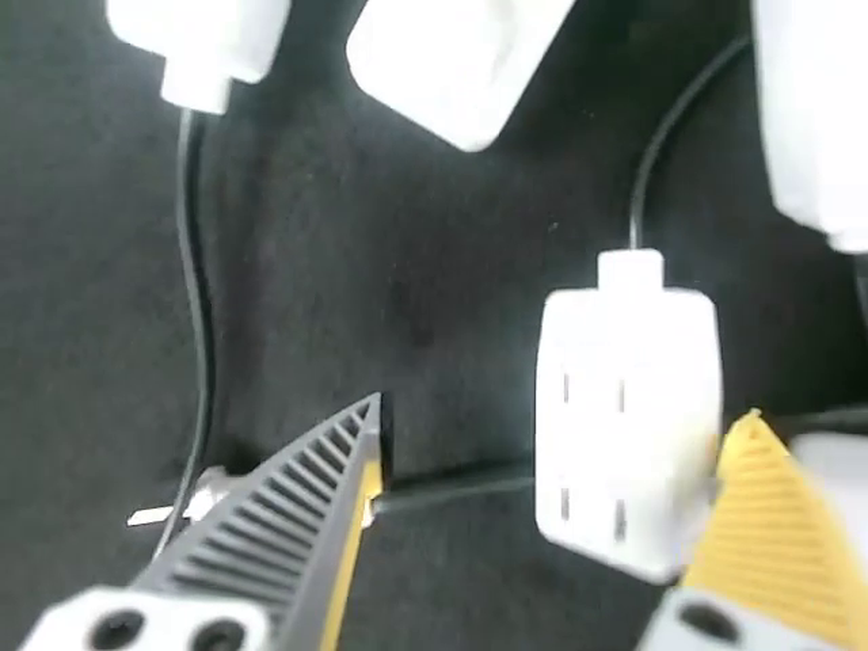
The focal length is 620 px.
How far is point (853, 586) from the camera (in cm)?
8.0
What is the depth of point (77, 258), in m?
0.134
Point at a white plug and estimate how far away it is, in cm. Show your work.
Location: (628, 365)
Endpoints: (624, 570), (632, 250)
Size in pixels = √((632 − 624)² + (570 − 250)²) = 320 px
True size ≈ 5.9 cm
Depth = focal length × true size / size in pixels = 620 × 5.9 / 320 = 11.4 cm
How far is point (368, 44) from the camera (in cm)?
10.4
